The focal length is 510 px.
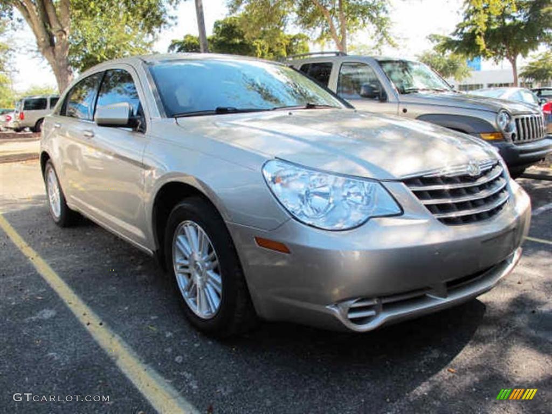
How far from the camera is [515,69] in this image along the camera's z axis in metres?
26.4

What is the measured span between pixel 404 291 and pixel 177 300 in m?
1.55

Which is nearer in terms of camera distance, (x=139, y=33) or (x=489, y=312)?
(x=489, y=312)

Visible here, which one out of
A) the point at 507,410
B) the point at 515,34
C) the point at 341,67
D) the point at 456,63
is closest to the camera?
the point at 507,410

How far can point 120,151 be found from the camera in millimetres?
3639

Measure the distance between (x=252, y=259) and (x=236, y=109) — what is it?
1.40 m

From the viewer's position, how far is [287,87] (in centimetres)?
408

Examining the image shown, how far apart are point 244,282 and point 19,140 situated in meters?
19.9

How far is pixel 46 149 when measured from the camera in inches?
215

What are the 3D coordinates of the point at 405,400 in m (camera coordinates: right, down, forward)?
(0.60, 0.90, 2.35)

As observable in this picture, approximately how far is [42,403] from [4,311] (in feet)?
4.17

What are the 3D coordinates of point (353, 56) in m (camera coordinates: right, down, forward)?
(1.14, -2.21, 7.45)

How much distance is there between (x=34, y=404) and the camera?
2430mm

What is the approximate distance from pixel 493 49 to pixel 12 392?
2820 centimetres

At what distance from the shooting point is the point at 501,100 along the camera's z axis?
22.0ft

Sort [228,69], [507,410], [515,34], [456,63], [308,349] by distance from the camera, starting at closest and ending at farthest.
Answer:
1. [507,410]
2. [308,349]
3. [228,69]
4. [515,34]
5. [456,63]

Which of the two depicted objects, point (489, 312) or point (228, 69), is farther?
point (228, 69)

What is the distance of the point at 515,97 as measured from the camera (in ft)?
40.6

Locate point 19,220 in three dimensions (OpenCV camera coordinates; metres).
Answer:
(-3.04, 0.16, 6.03)

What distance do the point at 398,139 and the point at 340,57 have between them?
5.09m

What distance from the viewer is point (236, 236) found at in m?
2.57

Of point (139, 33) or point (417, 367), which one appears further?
point (139, 33)

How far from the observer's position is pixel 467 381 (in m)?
2.49
